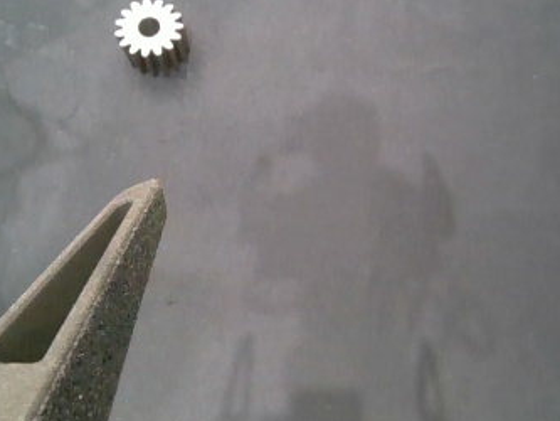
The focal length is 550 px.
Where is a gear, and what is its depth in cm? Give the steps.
Location: (152, 32)
Edges: (137, 2), (170, 70)
Apparent span = sqrt((170 - 137)^2 + (70 - 2)^2) = 76 px
True span ≈ 4.6 cm
Distance = focal length * true span / apparent span = 550 * 4.6 / 76 = 33.3 cm
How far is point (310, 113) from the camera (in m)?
0.365
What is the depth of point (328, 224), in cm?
34.7
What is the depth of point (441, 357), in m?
0.331
